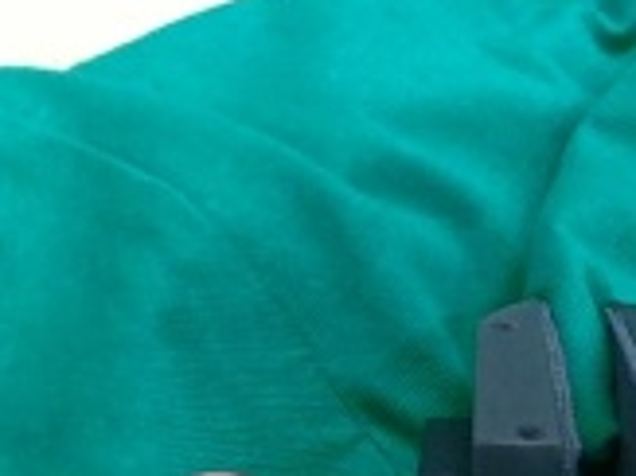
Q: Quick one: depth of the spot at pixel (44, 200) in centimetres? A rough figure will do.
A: roughly 11 cm
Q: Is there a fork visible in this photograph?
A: No, there is no fork.
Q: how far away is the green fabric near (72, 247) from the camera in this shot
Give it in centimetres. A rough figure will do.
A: roughly 11 cm
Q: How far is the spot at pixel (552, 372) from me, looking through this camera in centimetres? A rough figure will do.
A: roughly 8 cm
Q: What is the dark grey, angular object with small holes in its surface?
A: It appears to be a finger of the gripper.
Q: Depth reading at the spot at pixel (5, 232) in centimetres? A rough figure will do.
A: roughly 11 cm
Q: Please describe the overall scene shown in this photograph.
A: A creased piece of green cloth, possibly a garment, fills most of the view. Dark grey gripper fingers are visible at the lower right, and a bright white area appears in the upper left corner.
